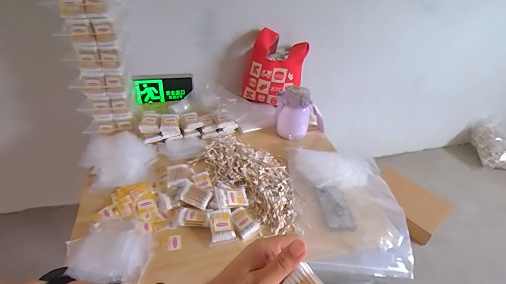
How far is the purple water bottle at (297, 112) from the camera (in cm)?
96.4
